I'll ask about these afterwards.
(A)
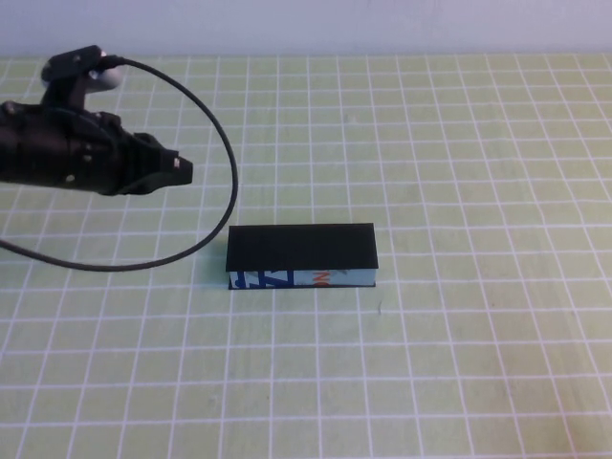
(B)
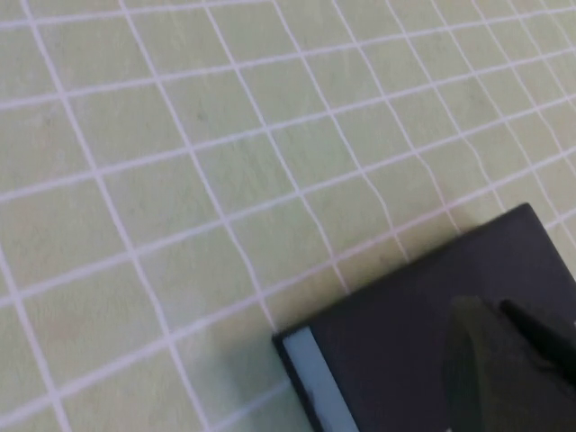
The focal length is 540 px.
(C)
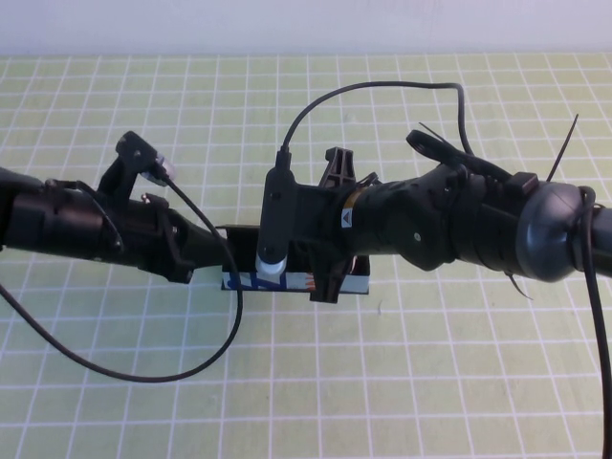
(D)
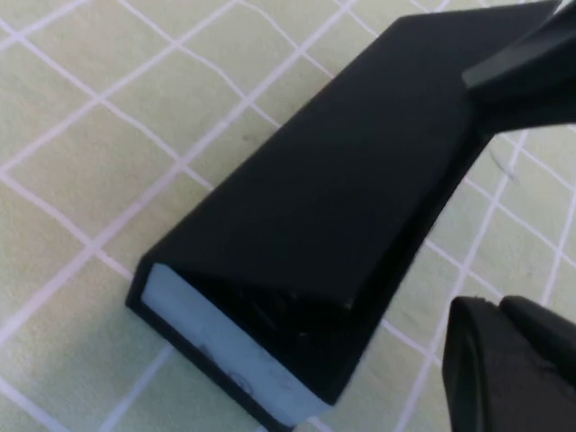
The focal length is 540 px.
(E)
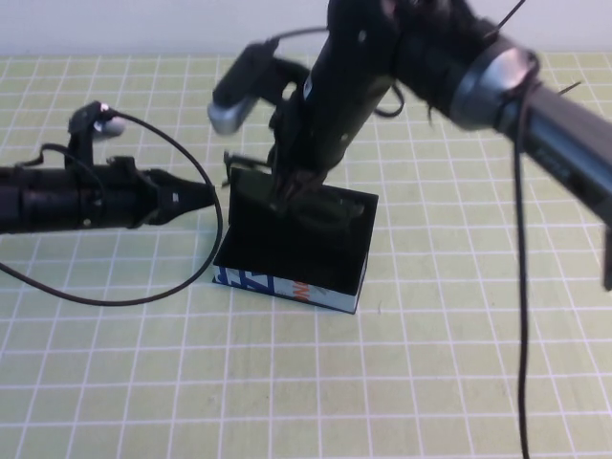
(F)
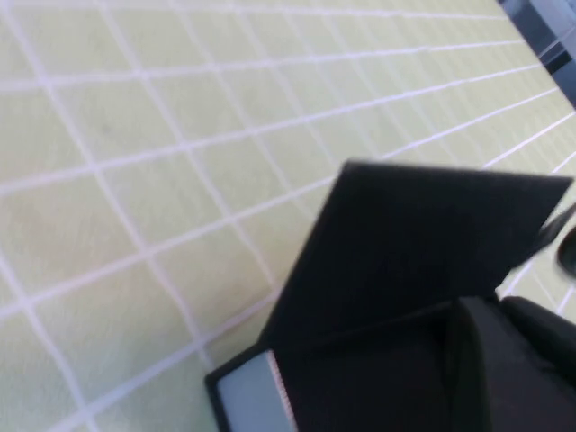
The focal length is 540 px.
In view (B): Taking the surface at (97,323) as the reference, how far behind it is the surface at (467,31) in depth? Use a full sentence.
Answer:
From the viewpoint, the surface at (467,31) is farther than the surface at (97,323) by approximately 189 millimeters.
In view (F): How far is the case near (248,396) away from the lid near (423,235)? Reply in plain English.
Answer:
Straight-line distance, the case near (248,396) to the lid near (423,235): 83 millimeters.
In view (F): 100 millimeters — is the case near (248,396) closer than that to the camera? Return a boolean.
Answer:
false
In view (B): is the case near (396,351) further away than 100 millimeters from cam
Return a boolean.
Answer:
true
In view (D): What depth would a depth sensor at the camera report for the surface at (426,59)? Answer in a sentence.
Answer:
The camera's distance to the surface at (426,59) comes out to 199 millimeters.
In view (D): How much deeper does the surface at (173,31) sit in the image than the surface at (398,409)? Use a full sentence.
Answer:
The difference in camera distance, the surface at (173,31) minus the surface at (398,409), is 54 millimeters.
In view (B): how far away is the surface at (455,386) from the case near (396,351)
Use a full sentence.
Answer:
distance from the case near (396,351) to the surface at (455,386) is roughly 146 millimeters
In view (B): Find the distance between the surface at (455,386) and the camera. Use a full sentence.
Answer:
Judging by eye, the surface at (455,386) is 102 millimeters from the camera.
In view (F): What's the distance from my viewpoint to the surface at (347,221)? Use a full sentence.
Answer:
Relative to the camera, the surface at (347,221) sits at a depth of 161 millimeters.
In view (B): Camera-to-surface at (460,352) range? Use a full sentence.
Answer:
From the lens, the surface at (460,352) is about 100 millimeters away.
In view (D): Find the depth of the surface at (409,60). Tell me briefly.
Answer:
The depth of the surface at (409,60) is 201 millimeters.
